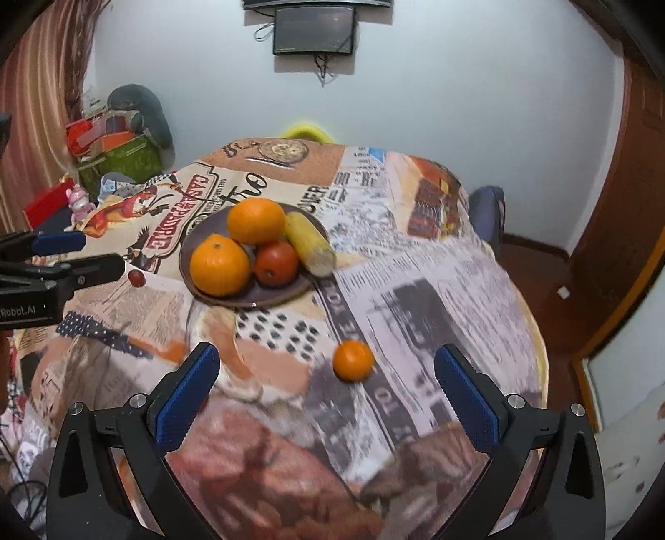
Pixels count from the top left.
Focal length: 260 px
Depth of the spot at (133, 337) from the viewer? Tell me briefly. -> 20.9 cm from the camera.
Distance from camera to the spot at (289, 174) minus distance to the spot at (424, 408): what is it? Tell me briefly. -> 35.4 cm farther.
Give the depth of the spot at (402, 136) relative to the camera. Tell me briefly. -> Roughly 122.0 cm.
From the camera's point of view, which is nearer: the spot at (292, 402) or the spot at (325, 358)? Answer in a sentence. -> The spot at (292, 402) is closer.
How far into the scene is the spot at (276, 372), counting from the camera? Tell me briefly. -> Around 21.6 cm.
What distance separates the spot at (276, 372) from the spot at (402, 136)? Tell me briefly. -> Around 136.0 cm, point to point.
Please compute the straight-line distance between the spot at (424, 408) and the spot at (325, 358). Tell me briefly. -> About 10.6 cm apart.
